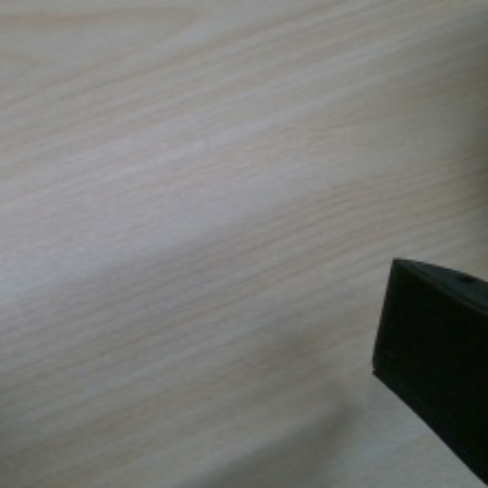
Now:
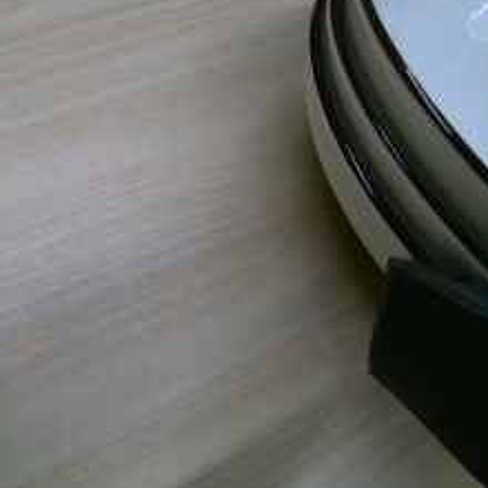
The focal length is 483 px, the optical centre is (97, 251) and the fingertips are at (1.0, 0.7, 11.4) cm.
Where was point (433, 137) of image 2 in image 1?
out of view
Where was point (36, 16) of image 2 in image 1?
[211, 28]
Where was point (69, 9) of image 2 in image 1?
[245, 19]
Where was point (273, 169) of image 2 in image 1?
out of view
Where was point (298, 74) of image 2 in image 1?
out of view
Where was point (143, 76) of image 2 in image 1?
[330, 88]
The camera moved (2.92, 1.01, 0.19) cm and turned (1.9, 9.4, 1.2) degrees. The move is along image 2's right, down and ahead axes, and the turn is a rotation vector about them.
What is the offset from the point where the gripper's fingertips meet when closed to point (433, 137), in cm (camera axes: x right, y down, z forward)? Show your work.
Same point in image 1: out of view, so can't triangulate
Depth ~ 7.3 cm
Right of the camera = (x - centre x) * depth / focal length = (433 - 97) * 7.3 / 483 = 5.1 cm
Down from the camera = (y - centre y) * depth / focal length = (137 - 251) * 7.3 / 483 = -1.7 cm
Offset = (right, down, depth) - fingertips = (5.1, -1.7, 7.3) - (1.0, 0.7, 11.4) = (4.1, -2.4, -4.1) cm
Between the fingers? no
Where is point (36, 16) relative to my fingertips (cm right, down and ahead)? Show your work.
Same point in image 1: (211, 28)
Lens distortion: small
With the camera's turn undone = (211, 28) rotated by (-1.9, -9.4, -1.2) degrees = (124, 51)
Shift in x = 124 - 36 = 88 px
Pixels from centre = 124 - 97 = 27 px
Depth = (focal length * move right - pixels from centre * move ahead) / shift = (483 * 2.92 - 27 * 0.19) / 88 = (1410.36 - 5.13) / 88 = 1405.23 / 88 = 16.0 cm
Right of the camera = (x - centre x) * depth / focal length = (36 - 97) * 16.0 / 483 = -2.0 cm
Down from the camera = (y - centre y) * depth / focal length = (16 - 251) * 16.0 / 483 = -7.8 cm
Offset = (right, down, depth) - fingertips = (-2.0, -7.8, 16.0) - (1.0, 0.7, 11.4) = (-3.0, -8.5, 4.6) cm
Between the fingers? no
